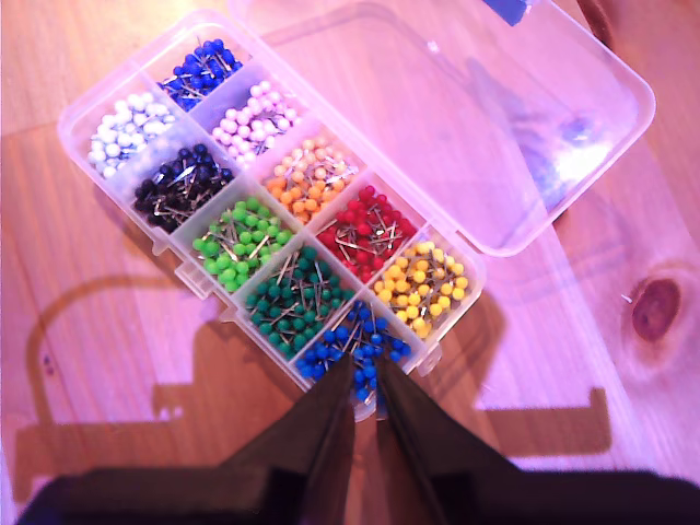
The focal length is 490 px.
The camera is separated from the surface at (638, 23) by 19.1cm.
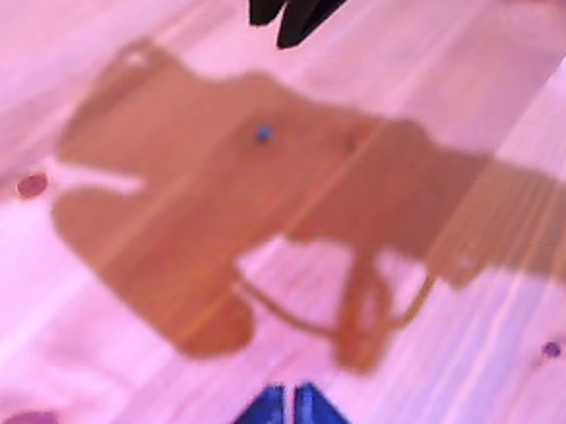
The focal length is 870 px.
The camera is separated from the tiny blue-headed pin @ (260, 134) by 35.2cm.
